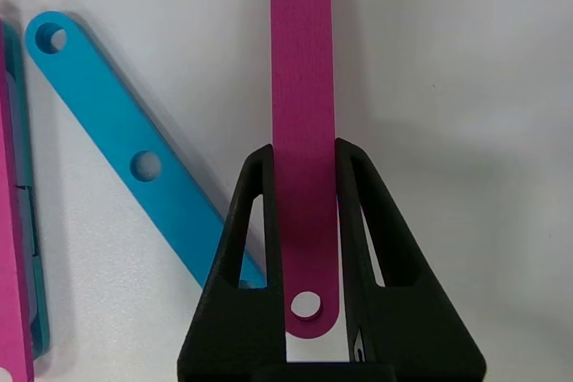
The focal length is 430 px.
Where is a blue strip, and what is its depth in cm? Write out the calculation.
Pixel: (124, 144)
Edge pixels: (107, 159), (155, 124)
Span in the image = sqrt((155 - 107)^2 + (159 - 124)^2) = 59 px
Real span: about 1.9 cm
Depth = focal length * real span / span in the image = 430 * 1.9 / 59 = 13.8 cm
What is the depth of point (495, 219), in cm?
13.1
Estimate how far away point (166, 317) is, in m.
0.141
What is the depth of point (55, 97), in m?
0.141
